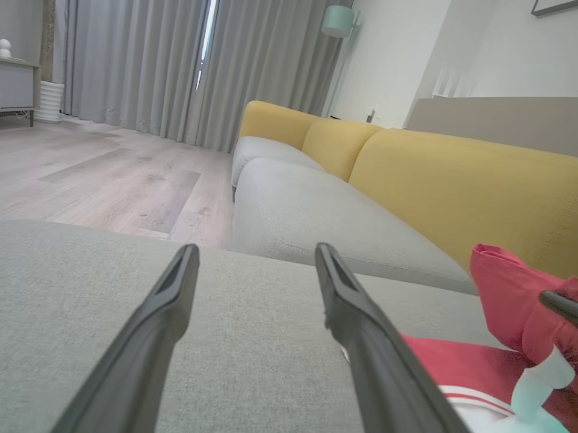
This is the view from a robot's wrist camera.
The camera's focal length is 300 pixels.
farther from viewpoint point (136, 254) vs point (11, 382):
point (136, 254)
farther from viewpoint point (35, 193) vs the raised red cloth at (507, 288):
point (35, 193)
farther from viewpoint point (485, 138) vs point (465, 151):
point (485, 138)
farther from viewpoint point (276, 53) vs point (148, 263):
point (276, 53)
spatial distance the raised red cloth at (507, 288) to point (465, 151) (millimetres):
873
